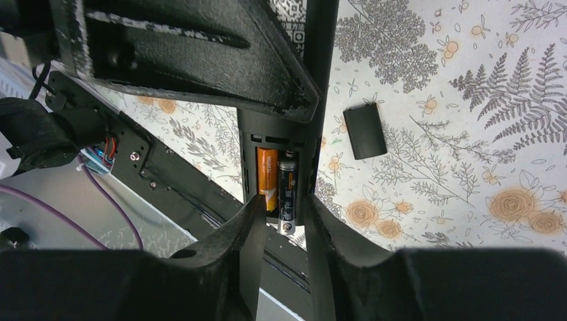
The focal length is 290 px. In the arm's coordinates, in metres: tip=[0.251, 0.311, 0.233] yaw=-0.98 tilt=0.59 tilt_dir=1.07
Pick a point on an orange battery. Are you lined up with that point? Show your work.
Orange battery: at (266, 154)
Going straight down, the gripper lands at: (286, 196)
Error right in the picture ≈ -0.008 m
Error up in the picture ≈ 0.024 m
Picture right, in the arm's axes = (cos(yaw), sin(yaw)) = (cos(-0.98), sin(-0.98)) = (0.557, -0.830)
Picture up, in the arm's axes = (-sin(yaw), cos(yaw)) = (0.830, 0.557)
Move = error right × picture right + error up × picture up = -0.008 × (0.557, -0.830) + 0.024 × (0.830, 0.557) = (0.015, 0.020) m
New position = tip + move = (0.251, 0.311) + (0.015, 0.020) = (0.266, 0.331) m
Length of the move = √(0.015² + 0.020²) = 0.025 m
Lined up (within 0.02 m)? 0.025 ≥ 0.02, so no
